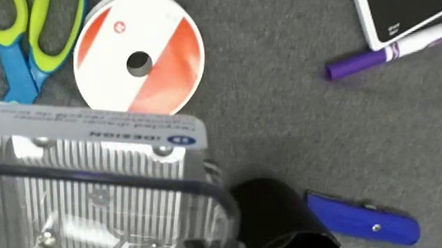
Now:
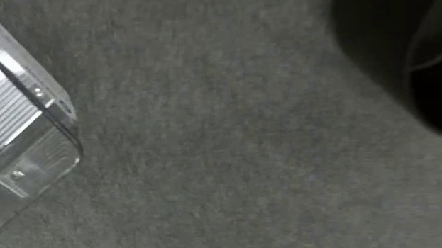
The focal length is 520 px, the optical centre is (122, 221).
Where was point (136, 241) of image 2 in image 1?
out of view
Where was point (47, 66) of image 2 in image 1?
hidden
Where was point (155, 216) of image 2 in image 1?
out of view
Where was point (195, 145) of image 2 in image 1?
out of view
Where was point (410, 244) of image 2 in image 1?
out of view
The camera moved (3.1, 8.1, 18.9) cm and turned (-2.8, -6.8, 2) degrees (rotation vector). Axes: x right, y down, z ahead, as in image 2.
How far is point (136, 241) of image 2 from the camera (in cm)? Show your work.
In image 1: out of view, so can't triangulate
Depth ≈ 38.1 cm
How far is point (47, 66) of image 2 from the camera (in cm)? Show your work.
In image 1: hidden, so can't triangulate
Depth ≈ 30.8 cm
